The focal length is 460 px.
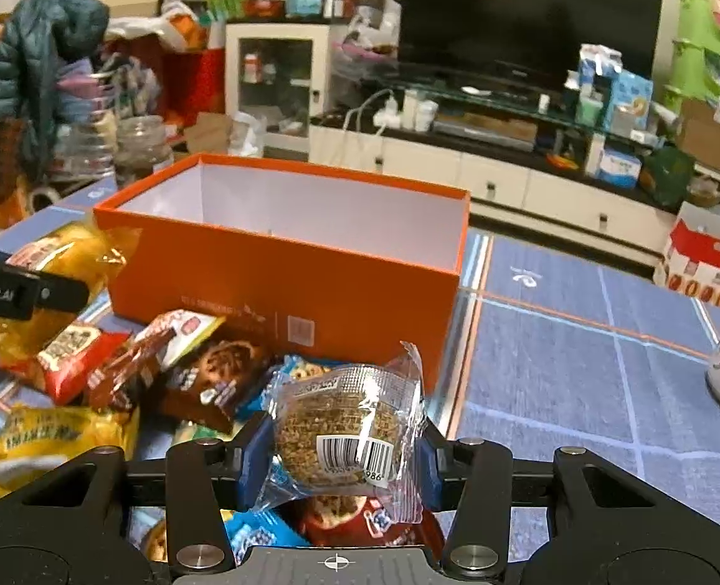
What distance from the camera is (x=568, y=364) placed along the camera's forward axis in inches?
14.75

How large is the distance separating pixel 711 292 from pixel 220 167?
1.498 metres

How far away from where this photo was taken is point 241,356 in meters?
0.306

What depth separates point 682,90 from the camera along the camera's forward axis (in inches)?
53.54

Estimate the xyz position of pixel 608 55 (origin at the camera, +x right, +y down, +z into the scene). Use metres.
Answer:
(0.899, -0.864, 1.343)

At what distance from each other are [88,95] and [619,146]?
5.791ft

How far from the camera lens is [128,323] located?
370 mm

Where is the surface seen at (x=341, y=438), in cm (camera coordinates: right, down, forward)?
(-0.5, 3.7, 11.5)

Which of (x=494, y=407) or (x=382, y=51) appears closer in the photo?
(x=494, y=407)

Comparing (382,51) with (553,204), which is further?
(382,51)

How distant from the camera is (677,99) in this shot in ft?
4.545

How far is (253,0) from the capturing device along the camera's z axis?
5.350 ft

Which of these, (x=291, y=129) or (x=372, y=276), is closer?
(x=372, y=276)

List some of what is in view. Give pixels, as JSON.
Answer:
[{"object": "clear-wrapped round brown cake", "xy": [342, 421]}]

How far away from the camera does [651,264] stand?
1.396 meters

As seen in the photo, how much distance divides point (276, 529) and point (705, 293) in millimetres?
1559

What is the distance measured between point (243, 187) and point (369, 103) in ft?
4.399

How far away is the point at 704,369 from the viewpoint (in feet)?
1.249
